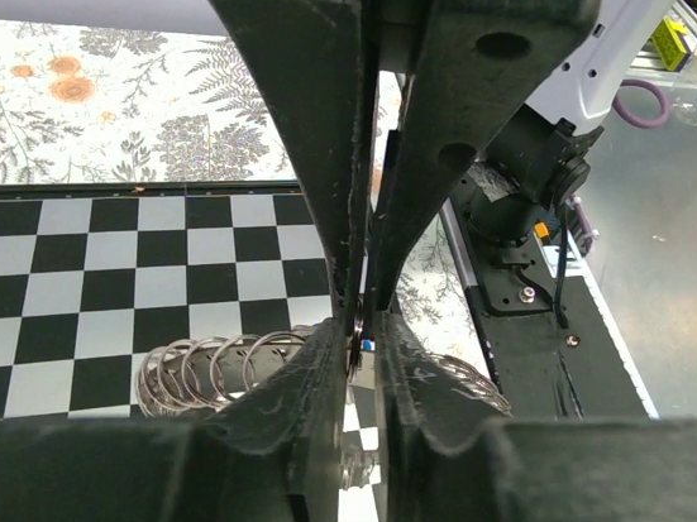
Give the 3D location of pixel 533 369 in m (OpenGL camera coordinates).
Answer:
(0.149, -0.088, -0.433)

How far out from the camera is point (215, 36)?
2.073 ft

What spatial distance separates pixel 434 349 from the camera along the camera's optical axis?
0.432m

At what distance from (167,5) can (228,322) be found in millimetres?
429

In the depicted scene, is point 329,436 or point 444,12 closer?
point 444,12

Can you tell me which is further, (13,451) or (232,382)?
(232,382)

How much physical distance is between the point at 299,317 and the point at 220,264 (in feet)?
0.246

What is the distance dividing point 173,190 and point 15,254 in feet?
0.408

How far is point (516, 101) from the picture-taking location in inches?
3.36

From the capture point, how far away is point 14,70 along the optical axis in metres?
0.544

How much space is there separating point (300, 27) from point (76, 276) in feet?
1.236

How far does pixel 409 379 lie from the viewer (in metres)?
0.094

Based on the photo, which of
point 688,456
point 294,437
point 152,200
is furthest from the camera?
point 152,200

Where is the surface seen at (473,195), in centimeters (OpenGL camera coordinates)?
(11.7, 6.1, -50.4)

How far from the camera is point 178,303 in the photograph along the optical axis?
1.299 feet

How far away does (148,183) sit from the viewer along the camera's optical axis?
456 millimetres

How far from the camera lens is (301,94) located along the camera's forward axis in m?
0.090

